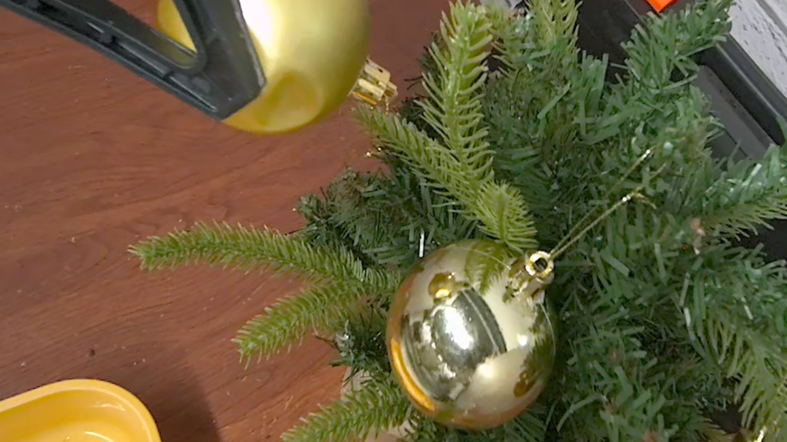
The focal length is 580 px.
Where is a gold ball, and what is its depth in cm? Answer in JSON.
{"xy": [468, 329], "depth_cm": 18.2}
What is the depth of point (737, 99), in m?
0.41
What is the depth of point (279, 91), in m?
0.15
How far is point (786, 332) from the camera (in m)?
0.20
